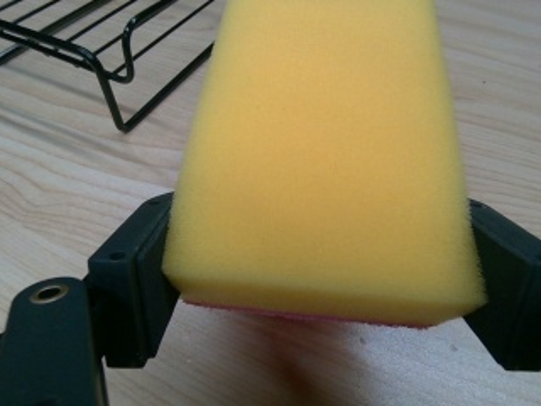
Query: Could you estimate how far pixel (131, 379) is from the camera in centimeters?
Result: 12.2 cm
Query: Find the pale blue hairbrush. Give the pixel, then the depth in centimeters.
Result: I can't see the pale blue hairbrush here.
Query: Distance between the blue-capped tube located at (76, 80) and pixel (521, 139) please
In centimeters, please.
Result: I don't see the blue-capped tube anywhere in the frame.
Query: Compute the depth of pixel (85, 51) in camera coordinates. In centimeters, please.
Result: 15.5 cm
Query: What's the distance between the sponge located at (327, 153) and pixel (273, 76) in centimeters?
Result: 2.6 cm
